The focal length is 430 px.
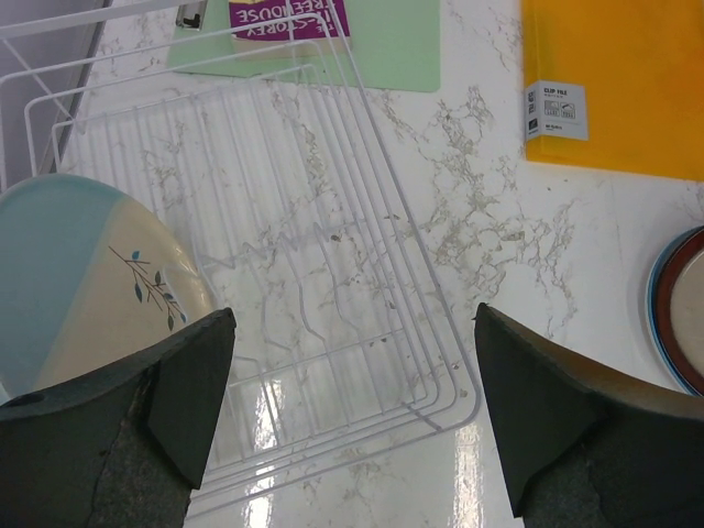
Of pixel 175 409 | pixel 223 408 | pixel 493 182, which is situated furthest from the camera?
pixel 493 182

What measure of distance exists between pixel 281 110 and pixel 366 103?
94 millimetres

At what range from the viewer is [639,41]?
519mm

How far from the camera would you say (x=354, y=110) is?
472mm

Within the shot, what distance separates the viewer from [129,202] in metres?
0.330

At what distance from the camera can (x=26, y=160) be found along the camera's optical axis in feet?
1.412

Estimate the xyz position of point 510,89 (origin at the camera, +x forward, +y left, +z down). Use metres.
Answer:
(0.494, -0.176, -0.203)

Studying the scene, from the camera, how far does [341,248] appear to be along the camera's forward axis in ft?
1.402

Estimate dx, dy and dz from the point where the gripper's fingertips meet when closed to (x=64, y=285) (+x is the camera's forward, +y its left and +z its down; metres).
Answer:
(0.107, 0.175, -0.007)

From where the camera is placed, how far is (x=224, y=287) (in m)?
0.410

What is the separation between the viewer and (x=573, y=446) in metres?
0.080

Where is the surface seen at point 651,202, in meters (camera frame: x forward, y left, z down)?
(0.460, -0.317, -0.068)

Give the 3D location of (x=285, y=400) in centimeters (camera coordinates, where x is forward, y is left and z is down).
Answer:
(38.2, 6.5, 12.0)

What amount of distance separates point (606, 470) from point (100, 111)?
1.771ft

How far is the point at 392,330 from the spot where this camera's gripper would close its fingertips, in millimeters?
260

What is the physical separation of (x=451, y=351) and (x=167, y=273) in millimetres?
260

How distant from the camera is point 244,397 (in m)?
0.381

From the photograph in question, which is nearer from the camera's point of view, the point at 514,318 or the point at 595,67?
the point at 514,318

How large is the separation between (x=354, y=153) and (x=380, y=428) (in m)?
0.274

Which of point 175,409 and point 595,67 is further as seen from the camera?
point 595,67

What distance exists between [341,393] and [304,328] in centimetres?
6.8

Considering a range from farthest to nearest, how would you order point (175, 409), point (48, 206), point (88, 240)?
point (88, 240)
point (48, 206)
point (175, 409)

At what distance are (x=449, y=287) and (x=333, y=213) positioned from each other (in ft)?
0.448

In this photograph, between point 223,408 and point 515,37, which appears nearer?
point 223,408

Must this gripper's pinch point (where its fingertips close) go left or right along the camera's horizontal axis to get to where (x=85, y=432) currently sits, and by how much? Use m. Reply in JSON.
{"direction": "left", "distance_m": 0.042}

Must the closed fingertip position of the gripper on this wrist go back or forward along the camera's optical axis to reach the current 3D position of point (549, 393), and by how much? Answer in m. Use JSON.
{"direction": "back", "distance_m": 0.059}

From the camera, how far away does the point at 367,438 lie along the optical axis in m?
0.375
